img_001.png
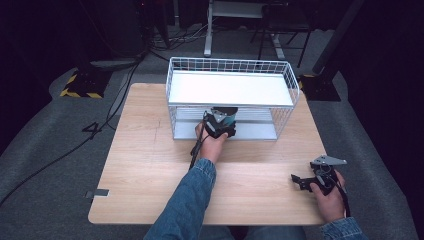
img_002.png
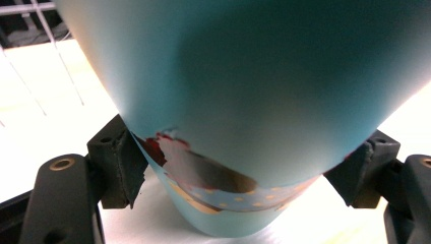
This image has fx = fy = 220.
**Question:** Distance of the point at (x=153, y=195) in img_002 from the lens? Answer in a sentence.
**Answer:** By my estimate, the point at (x=153, y=195) in img_002 is 0.155 m from the camera.

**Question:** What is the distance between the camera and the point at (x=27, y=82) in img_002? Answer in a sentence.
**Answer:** The estimated depth of the point at (x=27, y=82) in img_002 from the camera is 0.233 m.

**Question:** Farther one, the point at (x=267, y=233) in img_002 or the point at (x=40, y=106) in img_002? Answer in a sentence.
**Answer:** In terms of distance to the camera, between the point at (x=267, y=233) in img_002 and the point at (x=40, y=106) in img_002 the larger belongs to the point at (x=40, y=106) in img_002.

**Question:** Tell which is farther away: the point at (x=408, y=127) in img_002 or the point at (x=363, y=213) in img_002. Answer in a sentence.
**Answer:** Of the point at (x=408, y=127) in img_002 and the point at (x=363, y=213) in img_002, the one sitting further away is the point at (x=408, y=127) in img_002.

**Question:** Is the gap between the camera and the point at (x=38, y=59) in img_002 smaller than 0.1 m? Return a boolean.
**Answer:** False

